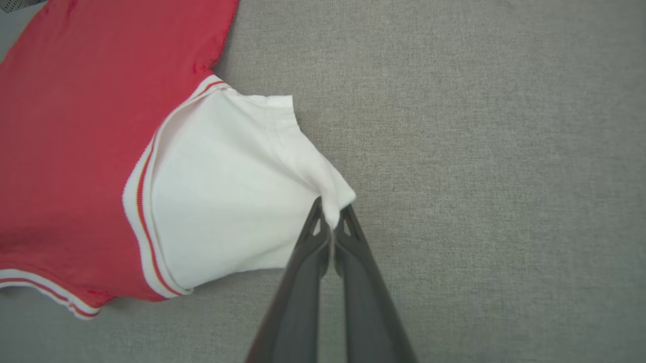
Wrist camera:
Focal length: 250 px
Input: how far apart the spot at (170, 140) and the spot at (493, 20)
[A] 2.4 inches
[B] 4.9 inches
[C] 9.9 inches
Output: [C] 9.9 inches
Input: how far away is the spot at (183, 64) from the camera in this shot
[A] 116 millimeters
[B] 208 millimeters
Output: [B] 208 millimeters
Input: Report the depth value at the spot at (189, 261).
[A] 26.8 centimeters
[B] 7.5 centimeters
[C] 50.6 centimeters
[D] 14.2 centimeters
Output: [D] 14.2 centimeters
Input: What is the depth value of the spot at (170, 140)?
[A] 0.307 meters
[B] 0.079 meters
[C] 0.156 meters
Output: [C] 0.156 meters
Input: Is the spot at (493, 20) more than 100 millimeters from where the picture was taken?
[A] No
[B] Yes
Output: [B] Yes
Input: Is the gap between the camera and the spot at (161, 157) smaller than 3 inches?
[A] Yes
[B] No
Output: [B] No
